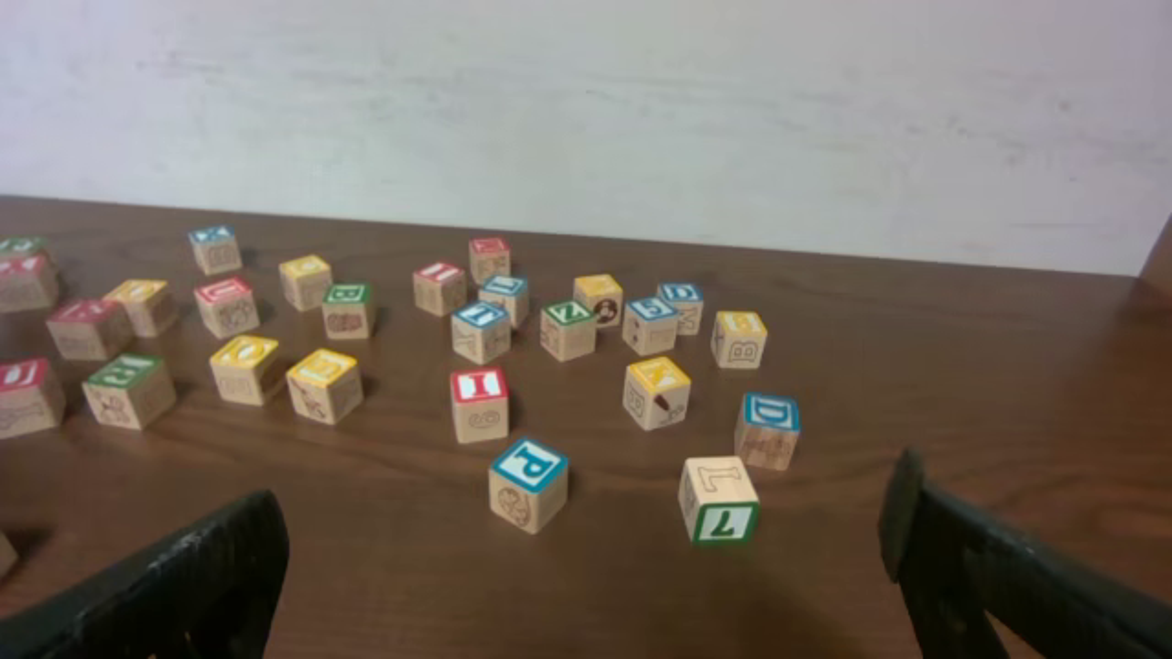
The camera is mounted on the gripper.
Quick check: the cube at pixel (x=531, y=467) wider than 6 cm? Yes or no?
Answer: no
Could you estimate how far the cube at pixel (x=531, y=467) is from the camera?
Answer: 29.3 cm
